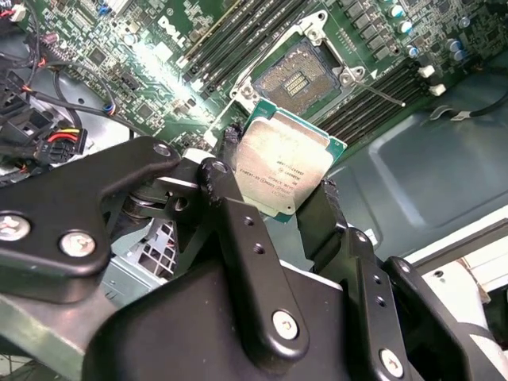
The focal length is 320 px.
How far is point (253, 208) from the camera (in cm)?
9.3
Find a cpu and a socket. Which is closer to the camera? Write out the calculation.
Cpu: at (286, 167), depth: about 14.5 cm
Socket: at (295, 78), depth: about 27.1 cm
Comparison: 14.5 < 27.1
Closer: cpu
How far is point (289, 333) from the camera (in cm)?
6.1
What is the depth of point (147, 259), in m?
0.307
